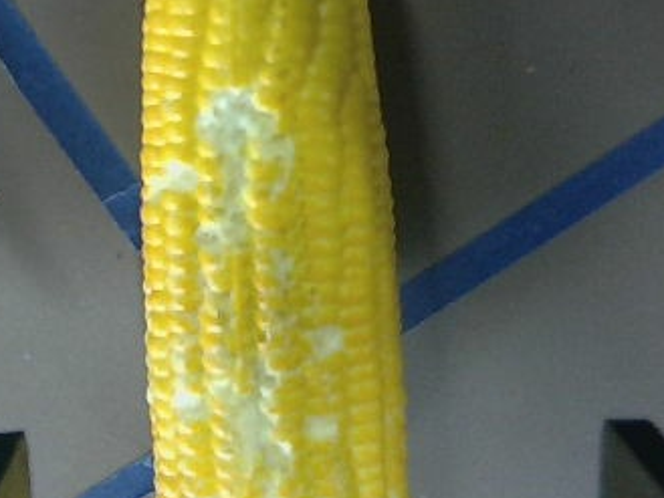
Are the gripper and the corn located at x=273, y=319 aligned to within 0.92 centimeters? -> no
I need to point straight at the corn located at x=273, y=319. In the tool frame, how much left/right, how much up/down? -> You'd move 6 millimeters to the left and 20 millimeters up.
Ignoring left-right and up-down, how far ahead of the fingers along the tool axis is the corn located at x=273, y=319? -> That'd be 7 millimeters.
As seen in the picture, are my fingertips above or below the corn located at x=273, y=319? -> In the picture, the fingertips are below the corn located at x=273, y=319.
